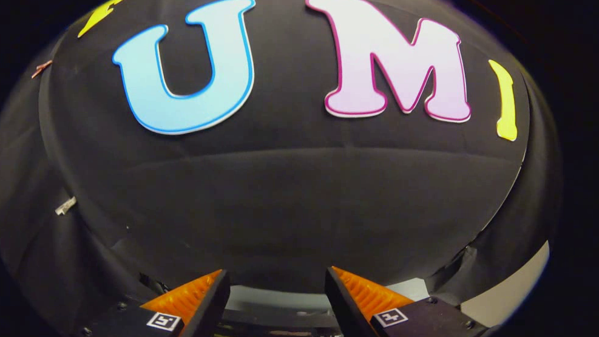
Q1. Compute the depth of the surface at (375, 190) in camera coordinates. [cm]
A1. That's 44 cm.

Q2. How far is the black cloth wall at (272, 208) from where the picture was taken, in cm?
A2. About 45 cm from the camera.

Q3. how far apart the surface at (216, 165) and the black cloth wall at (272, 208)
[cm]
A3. It comes to 17 cm.

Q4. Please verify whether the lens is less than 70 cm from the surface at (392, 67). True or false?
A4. True.

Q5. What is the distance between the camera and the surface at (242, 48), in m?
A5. Somewhere near 0.29 m.

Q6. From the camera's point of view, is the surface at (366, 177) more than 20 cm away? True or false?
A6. True.

